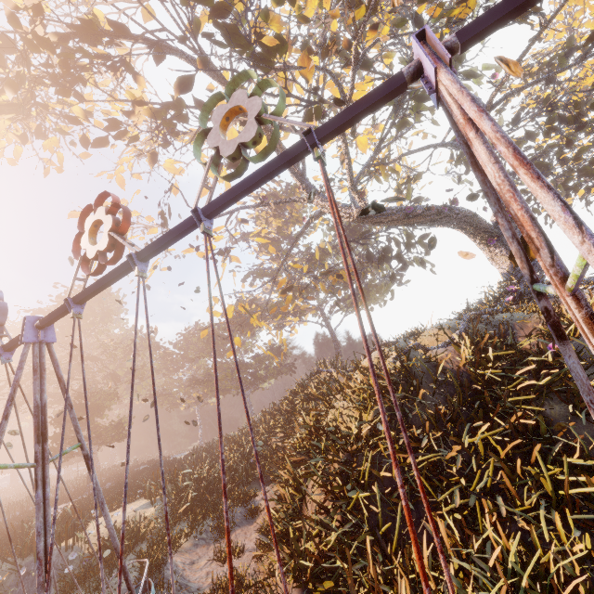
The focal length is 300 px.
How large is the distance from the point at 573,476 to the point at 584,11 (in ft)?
152

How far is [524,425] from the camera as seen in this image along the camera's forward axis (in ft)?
22.8

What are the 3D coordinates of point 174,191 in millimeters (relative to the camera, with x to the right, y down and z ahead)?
(-7744, -6684, 18844)

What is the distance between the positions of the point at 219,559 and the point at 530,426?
30.7 feet

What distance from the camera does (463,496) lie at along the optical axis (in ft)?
20.9

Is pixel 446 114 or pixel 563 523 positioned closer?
pixel 446 114

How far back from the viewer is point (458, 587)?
14.8 feet

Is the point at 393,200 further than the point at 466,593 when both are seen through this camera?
No

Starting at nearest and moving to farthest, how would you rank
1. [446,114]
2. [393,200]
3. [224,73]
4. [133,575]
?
[446,114], [393,200], [133,575], [224,73]

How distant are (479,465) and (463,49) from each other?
24.7ft

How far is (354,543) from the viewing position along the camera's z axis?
6559 millimetres

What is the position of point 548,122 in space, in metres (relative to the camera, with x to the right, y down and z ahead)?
(17.46, -12.12, 20.58)

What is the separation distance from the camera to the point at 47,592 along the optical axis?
2799 millimetres

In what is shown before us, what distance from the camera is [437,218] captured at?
13773mm

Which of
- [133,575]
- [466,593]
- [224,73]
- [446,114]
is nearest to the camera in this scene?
[446,114]

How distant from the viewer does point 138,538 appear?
1159 centimetres

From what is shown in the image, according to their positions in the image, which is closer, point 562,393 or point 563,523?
point 563,523

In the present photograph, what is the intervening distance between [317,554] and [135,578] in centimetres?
611

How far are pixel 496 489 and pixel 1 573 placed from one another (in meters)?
17.6

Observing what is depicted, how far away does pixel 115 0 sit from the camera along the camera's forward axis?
41.1 feet

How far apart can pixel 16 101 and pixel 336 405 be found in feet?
71.4

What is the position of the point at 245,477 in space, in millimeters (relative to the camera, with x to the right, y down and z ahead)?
(-2660, 9321, 15336)

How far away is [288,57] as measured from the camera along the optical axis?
14914mm
